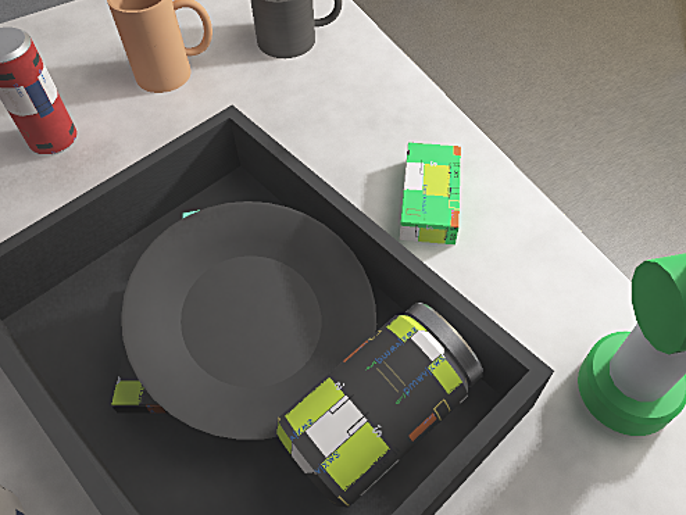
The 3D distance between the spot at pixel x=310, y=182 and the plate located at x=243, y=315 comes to 0.136 metres.
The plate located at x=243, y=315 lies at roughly 0.558 metres from the camera.
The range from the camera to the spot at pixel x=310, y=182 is 0.596 metres.
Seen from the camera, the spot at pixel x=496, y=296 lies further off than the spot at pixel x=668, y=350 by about 0.194 metres.
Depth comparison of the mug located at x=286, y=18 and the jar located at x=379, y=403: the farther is the mug.
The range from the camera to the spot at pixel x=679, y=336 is 0.401 metres.
